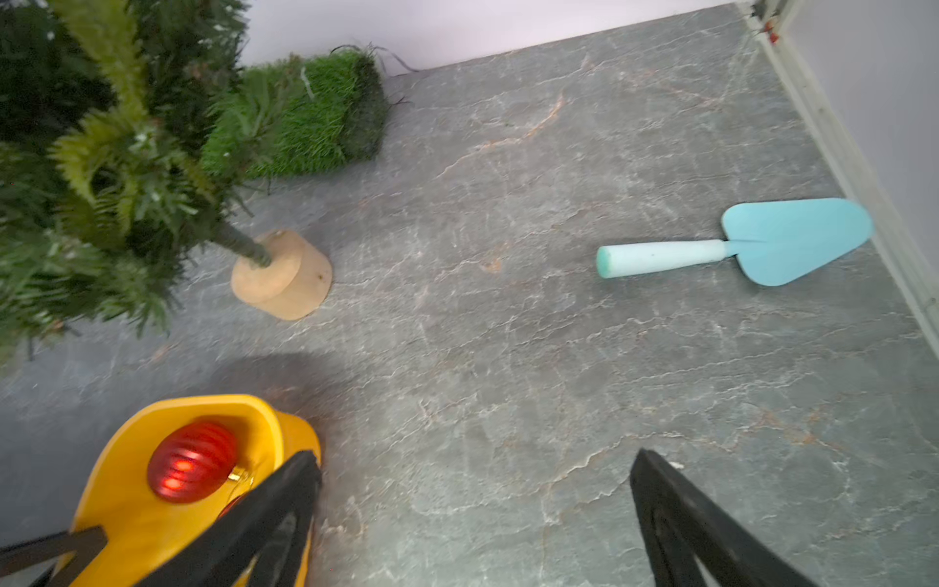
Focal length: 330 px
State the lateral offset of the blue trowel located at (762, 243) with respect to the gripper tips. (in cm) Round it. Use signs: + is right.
+24

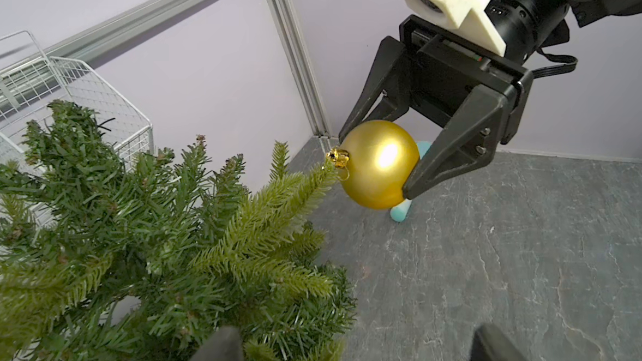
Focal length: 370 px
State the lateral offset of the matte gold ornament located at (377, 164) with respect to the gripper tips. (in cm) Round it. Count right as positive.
+2

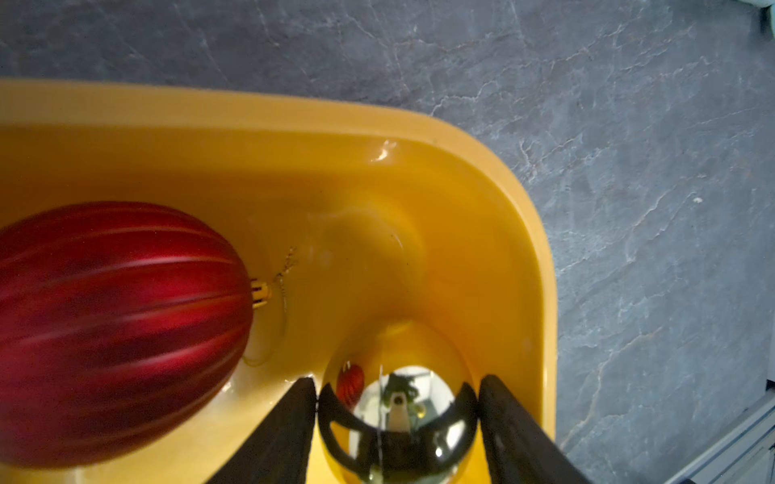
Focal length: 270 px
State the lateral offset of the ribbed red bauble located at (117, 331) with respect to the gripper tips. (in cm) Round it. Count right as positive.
-6

